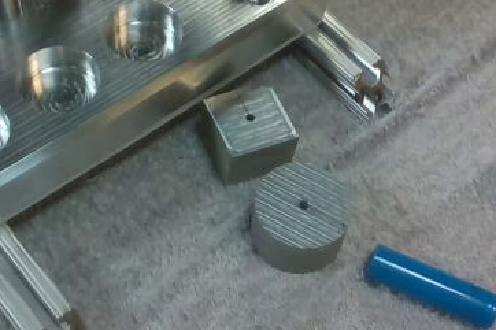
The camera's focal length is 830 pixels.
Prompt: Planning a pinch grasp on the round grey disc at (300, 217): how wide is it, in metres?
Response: 0.046

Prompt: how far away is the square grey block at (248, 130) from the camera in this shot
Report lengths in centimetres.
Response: 41.8

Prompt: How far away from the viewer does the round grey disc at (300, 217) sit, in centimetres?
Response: 39.5

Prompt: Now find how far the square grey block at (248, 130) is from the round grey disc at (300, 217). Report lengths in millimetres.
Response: 54

